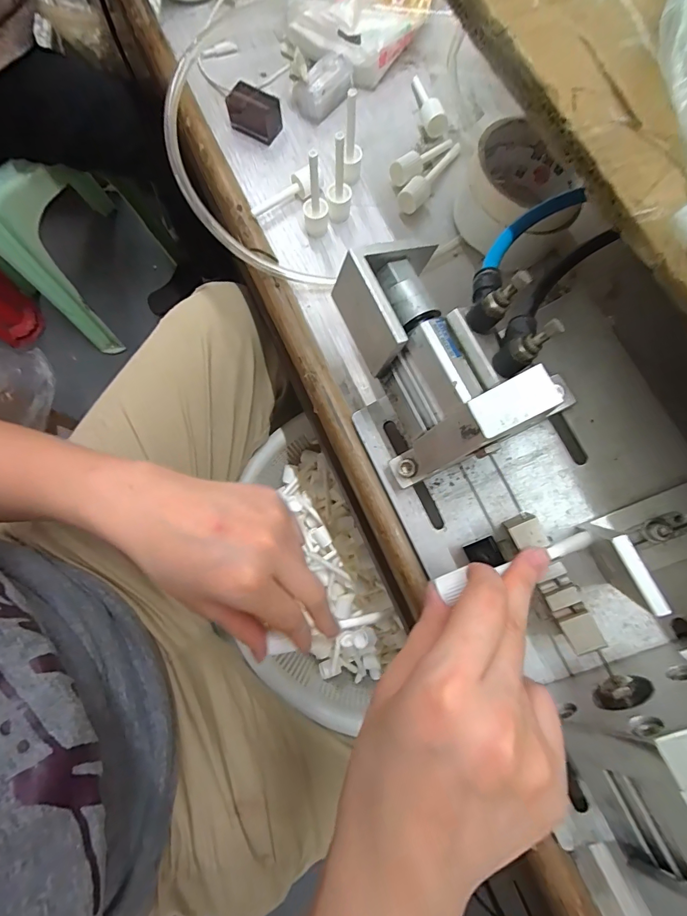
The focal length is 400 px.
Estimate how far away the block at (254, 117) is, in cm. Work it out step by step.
Opposite edges: (225, 99), (282, 127)
Physical size ≈ 5.3 cm
Size in the image = sqrt((282 - 225)^2 + (127 - 99)^2) = 64 px
Distance from the camera = focal length * physical size / size in the image = 400 * 5.3 / 64 = 33.1 cm
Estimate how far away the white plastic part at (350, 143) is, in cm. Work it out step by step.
Opposite edges: (353, 88), (352, 185)
Physical size ≈ 7.3 cm
Size in the image = sqrt((353 - 352)^2 + (185 - 88)^2) = 97 px
Distance from the camera = focal length * physical size / size in the image = 400 * 7.3 / 97 = 30.1 cm
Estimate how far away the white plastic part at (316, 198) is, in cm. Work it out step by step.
Opposite edges: (309, 152), (319, 237)
Physical size ≈ 6.3 cm
Size in the image = sqrt((319 - 309)^2 + (237 - 152)^2) = 86 px
Distance from the camera = focal length * physical size / size in the image = 400 * 6.3 / 86 = 29.3 cm
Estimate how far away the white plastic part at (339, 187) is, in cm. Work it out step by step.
Opposite edges: (339, 132), (339, 223)
Physical size ≈ 6.7 cm
Size in the image = 223 - 132 = 91 px
Distance from the camera = focal length * physical size / size in the image = 400 * 6.7 / 91 = 29.5 cm
